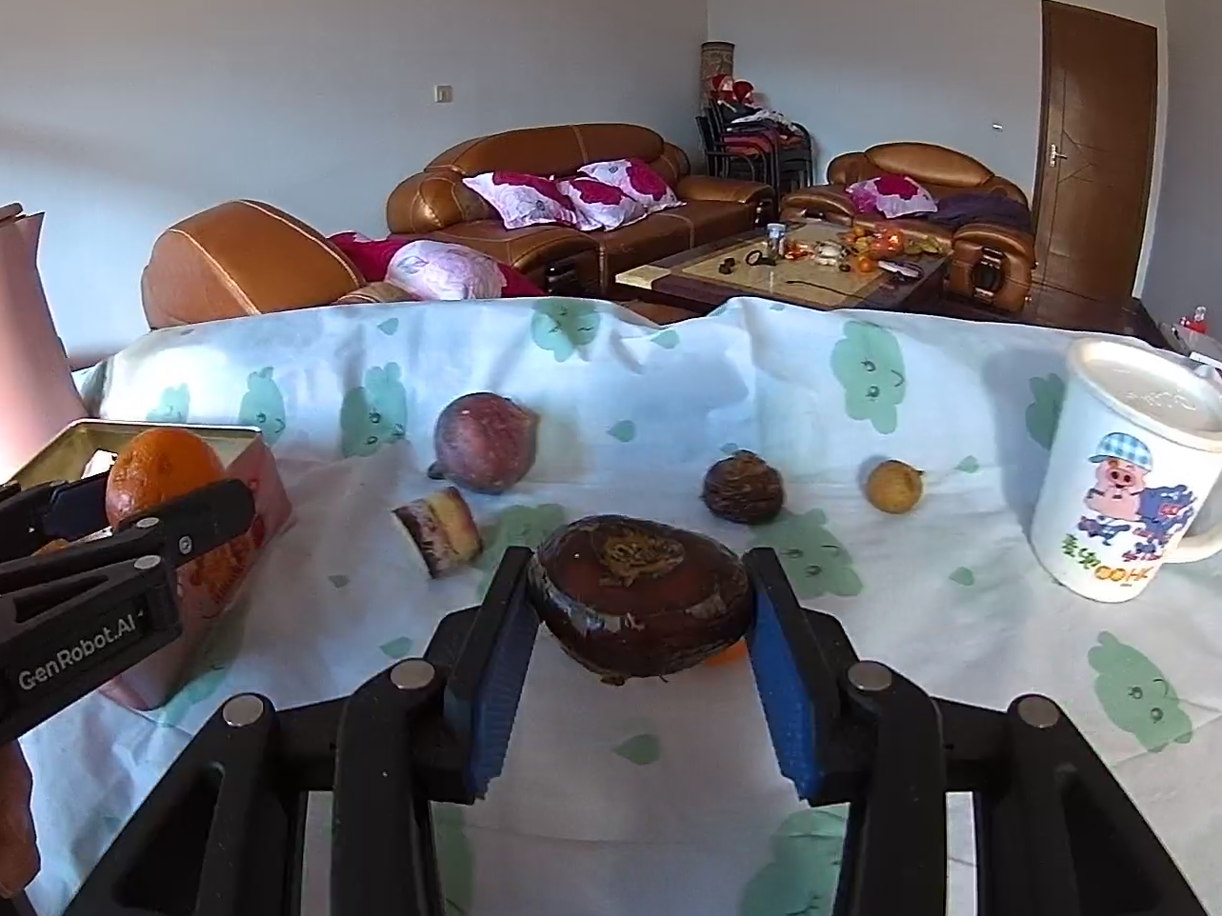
If a radar at the camera scanned the scene, which of the dark brown fruit located at x=639, y=595 or the cup would give the shorter echo delay?
Answer:
the dark brown fruit
Which edge of the image, left or right, should be trimmed inward to remove the cup while keeping the dark brown fruit located at x=639, y=595?
Answer:
right
If a vertical line is drawn on the image halfway between the dark brown fruit located at x=639, y=595 and the big orange located at x=163, y=471, is the big orange located at x=163, y=471 to its right or left?
Answer:
left
To set a cup at the far right of the pair in the image, next to which object should it go, the big orange located at x=163, y=471 or the cup?
Answer:
the cup
If a photographer sorted just the dark brown fruit located at x=639, y=595 and the cup into near and far layers, would the dark brown fruit located at x=639, y=595 go in the foreground or the background?
Answer:
the foreground
